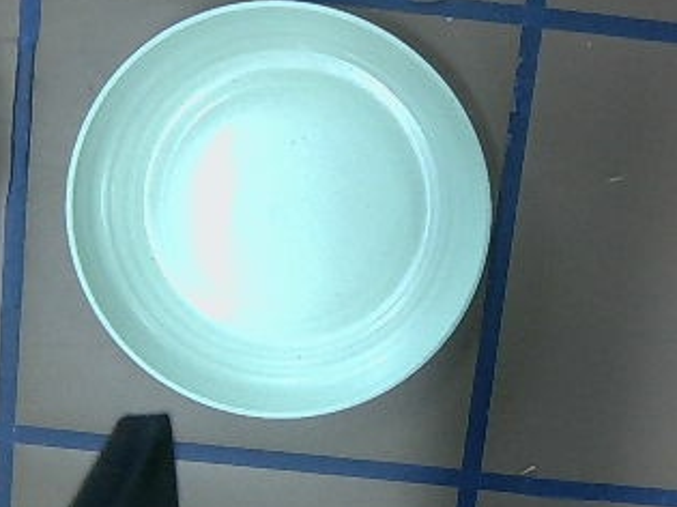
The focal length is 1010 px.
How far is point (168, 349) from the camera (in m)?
0.484
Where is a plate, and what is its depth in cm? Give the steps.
Pixel: (280, 196)
Edges: (67, 209), (491, 209)
Size in pixels = 491 − 67 = 424 px
True size ≈ 19.6 cm
Distance = focal length × true size / size in pixels = 1010 × 19.6 / 424 = 46.7 cm
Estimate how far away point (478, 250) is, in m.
0.474
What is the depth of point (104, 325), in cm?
49.8
